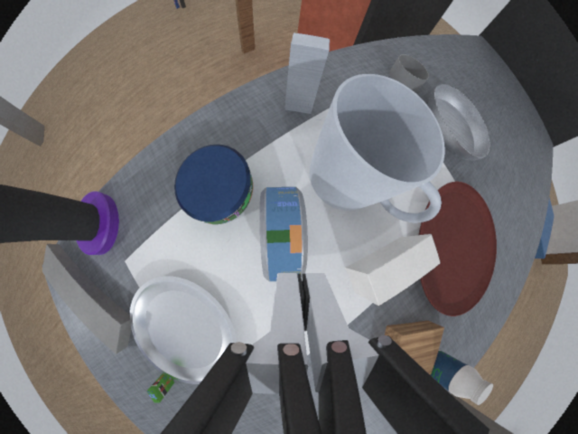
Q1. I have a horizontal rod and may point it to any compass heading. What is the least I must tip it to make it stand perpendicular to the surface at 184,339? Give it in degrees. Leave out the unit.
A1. 90

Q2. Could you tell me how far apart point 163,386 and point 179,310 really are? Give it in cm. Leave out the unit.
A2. 11.6

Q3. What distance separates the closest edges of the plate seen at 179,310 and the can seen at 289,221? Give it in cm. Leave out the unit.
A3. 6.6

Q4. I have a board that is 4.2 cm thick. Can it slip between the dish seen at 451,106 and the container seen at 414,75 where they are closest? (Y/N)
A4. N

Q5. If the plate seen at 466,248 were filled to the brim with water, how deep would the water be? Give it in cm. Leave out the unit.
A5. 1.3

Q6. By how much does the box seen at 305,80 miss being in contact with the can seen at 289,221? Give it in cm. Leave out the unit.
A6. 12.1

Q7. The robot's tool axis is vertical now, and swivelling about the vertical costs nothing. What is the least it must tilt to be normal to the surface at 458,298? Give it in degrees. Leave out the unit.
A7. 1

